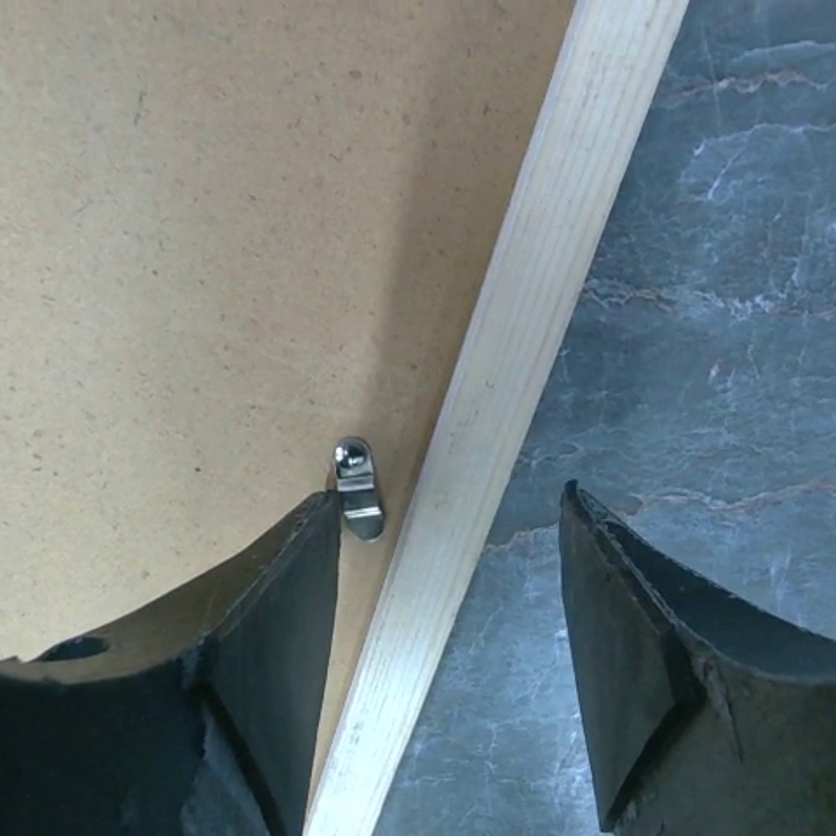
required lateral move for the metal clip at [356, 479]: left
